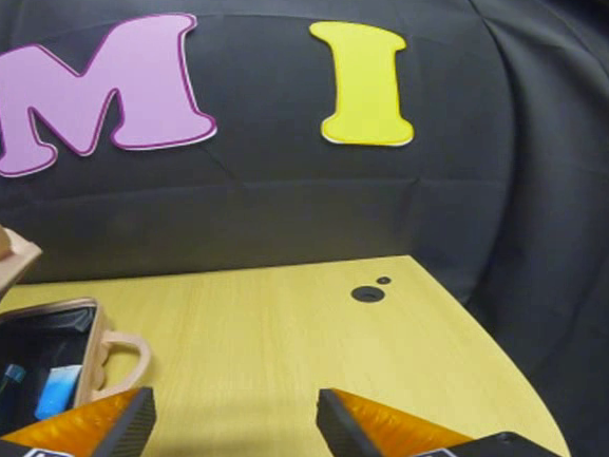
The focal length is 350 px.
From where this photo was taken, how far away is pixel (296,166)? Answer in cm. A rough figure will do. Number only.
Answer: 53
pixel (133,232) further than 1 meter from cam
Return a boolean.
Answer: false
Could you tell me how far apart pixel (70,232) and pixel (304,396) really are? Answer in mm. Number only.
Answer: 485
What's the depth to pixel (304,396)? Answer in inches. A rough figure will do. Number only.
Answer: 14
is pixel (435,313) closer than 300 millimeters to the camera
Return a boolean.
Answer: false
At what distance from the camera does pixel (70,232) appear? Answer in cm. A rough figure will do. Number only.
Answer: 48
